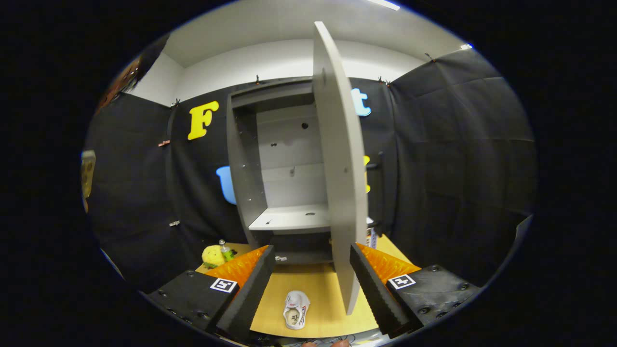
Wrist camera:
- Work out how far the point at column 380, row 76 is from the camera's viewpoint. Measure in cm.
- ~101.3 cm
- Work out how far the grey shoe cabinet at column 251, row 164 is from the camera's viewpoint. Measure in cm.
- ~66.3 cm
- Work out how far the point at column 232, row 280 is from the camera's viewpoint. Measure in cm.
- ~7.4 cm
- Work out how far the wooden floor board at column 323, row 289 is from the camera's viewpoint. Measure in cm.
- ~47.8 cm
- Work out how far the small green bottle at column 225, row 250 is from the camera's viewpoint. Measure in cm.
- ~60.8 cm
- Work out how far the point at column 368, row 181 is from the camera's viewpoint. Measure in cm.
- ~111.3 cm
